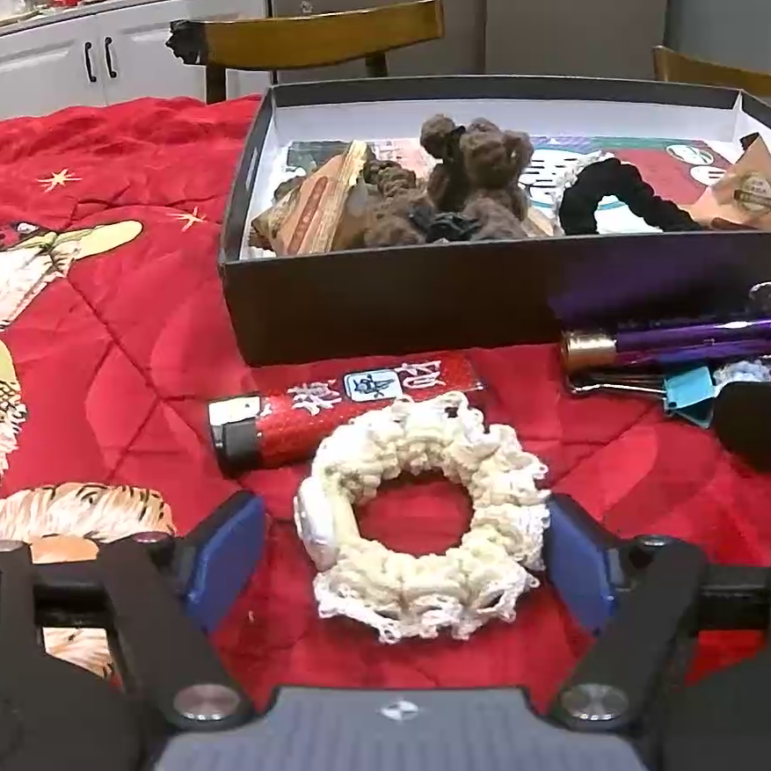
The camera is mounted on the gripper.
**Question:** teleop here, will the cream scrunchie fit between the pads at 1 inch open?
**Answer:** no

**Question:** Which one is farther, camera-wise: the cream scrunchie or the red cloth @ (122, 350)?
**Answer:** the red cloth

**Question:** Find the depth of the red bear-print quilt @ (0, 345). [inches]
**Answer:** 9.2 inches

